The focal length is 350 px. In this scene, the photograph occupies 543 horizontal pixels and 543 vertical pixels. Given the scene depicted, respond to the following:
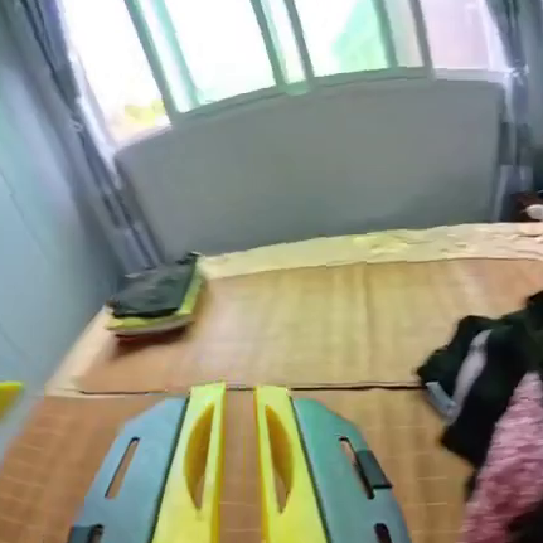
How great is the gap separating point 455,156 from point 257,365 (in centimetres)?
160.4

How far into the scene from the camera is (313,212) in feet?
6.313

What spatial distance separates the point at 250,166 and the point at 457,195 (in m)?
1.090

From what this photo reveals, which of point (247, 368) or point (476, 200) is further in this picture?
point (476, 200)

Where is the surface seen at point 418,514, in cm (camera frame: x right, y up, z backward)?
(24.6, -36.0, -43.5)

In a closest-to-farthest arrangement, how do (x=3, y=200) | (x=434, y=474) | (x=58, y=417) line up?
(x=434, y=474) → (x=58, y=417) → (x=3, y=200)

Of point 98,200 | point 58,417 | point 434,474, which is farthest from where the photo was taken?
point 98,200

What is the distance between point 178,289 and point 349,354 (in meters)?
0.600

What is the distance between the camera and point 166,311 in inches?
40.67

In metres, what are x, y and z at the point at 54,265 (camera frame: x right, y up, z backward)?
(-1.106, 0.105, -1.665)

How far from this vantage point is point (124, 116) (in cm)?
201.1

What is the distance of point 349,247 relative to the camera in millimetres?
1299

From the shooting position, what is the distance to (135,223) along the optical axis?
6.700ft

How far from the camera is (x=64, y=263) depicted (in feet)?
5.693

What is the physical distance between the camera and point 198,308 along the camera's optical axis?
113.9 cm

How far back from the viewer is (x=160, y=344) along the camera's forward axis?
3.281ft

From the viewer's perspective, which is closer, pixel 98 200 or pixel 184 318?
pixel 184 318

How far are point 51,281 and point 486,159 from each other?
2.319 m

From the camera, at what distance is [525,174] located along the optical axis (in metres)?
1.744

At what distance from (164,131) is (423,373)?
1.784 metres

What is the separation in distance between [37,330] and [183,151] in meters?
1.178

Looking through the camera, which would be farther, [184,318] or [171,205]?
[171,205]

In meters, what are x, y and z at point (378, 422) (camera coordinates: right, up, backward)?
(0.212, -0.276, -0.614)
